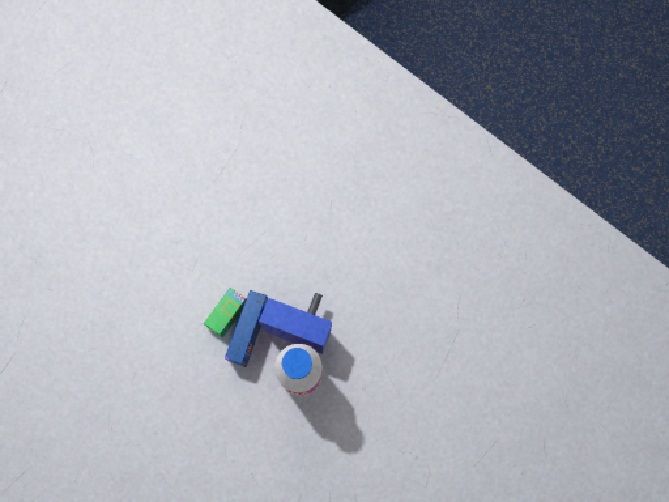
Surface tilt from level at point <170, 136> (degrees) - 0°
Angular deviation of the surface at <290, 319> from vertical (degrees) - 90°
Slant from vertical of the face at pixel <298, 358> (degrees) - 90°
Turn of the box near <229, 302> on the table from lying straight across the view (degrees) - 57°
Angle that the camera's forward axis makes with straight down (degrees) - 18°
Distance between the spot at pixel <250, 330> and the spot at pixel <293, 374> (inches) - 5 inches
